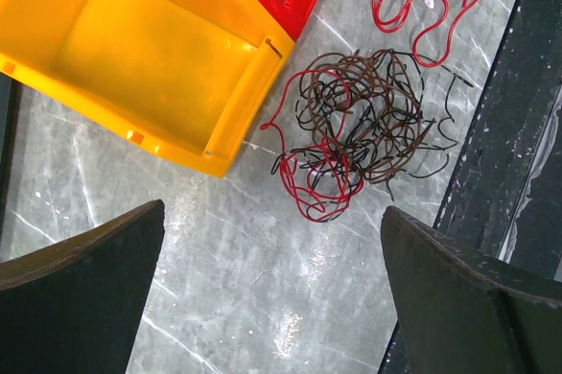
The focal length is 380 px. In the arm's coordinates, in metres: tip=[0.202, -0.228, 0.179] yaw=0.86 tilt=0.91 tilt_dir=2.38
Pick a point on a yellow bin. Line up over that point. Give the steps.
Yellow bin: at (128, 31)
Where the gripper would land: (267, 193)
Offset right in the image ~ -0.116 m
Offset up in the image ~ 0.132 m
Image right, in the arm's axes = (cos(yaw), sin(yaw)) = (cos(0.86), sin(0.86)) = (0.652, 0.758)
Image up, in the arm's axes = (-sin(yaw), cos(yaw)) = (-0.758, 0.652)
Move = offset right * image right + offset up * image up = -0.116 * (0.652, 0.758) + 0.132 * (-0.758, 0.652) = (-0.176, -0.002) m
New position = tip + move = (0.202, -0.228) + (-0.176, -0.002) = (0.026, -0.230) m
Length of the move = sqrt((-0.176)**2 + (-0.002)**2) = 0.176 m
Lined up already (within 0.02 m)? 0.176 >= 0.02, so no
